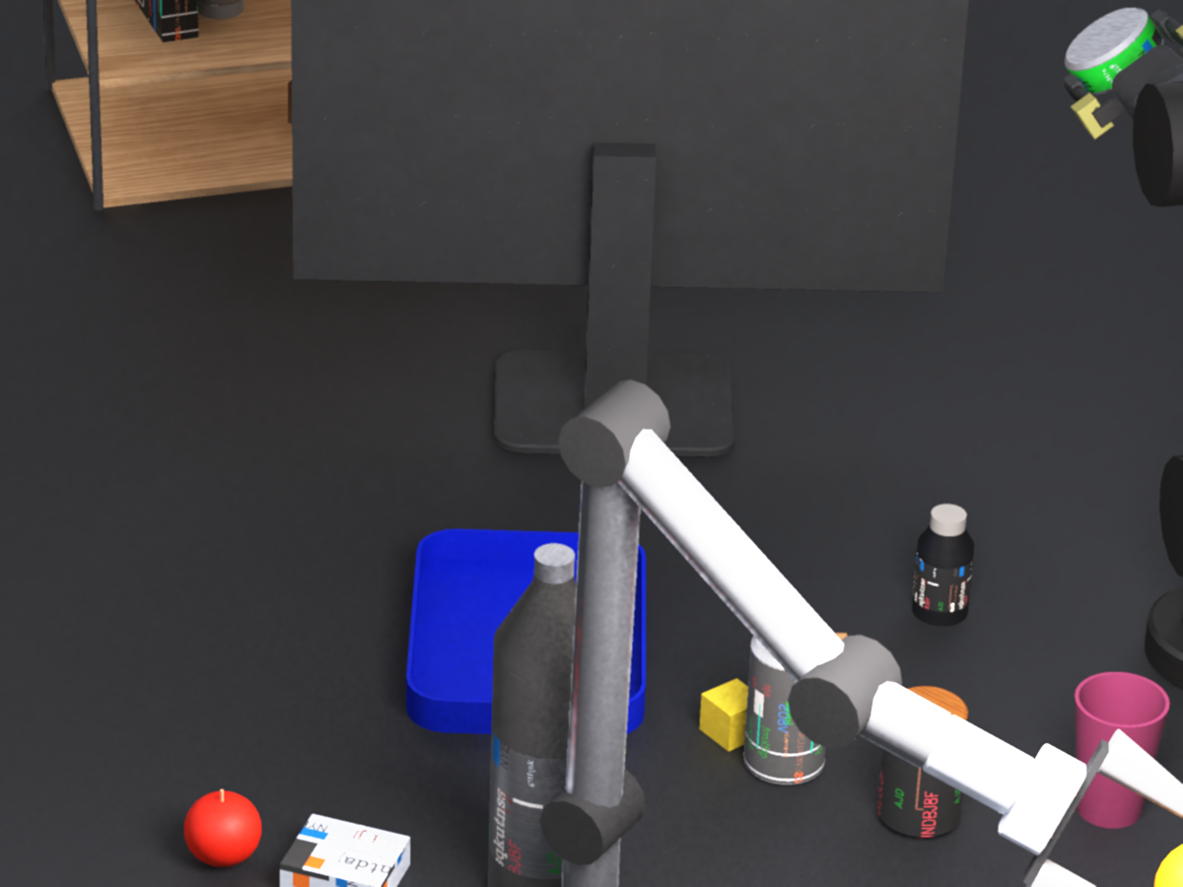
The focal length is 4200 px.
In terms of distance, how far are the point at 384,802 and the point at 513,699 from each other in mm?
262

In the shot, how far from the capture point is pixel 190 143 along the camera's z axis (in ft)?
14.014

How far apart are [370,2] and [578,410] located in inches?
17.59

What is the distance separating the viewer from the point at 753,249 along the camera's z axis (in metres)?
3.793

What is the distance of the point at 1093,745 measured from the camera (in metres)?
3.326

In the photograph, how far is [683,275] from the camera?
12.488ft

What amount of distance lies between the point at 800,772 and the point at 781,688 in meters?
0.086

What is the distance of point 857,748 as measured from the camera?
11.319 feet

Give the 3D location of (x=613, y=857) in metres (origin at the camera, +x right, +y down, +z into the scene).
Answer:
(0.017, 0.311, 3.155)

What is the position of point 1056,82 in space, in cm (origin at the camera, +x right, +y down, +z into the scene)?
(49.4, -38.4, 446.4)

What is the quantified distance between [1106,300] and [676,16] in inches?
25.13

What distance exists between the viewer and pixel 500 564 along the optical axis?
11.994 feet

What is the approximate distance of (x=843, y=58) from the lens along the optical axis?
3.690 metres

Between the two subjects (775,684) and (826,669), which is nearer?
(826,669)

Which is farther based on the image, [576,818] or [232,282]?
[232,282]

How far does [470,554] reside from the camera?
3659 millimetres

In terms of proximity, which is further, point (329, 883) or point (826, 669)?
point (329, 883)

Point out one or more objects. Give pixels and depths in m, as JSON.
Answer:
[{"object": "cup", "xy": [1099, 720], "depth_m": 3.308}]
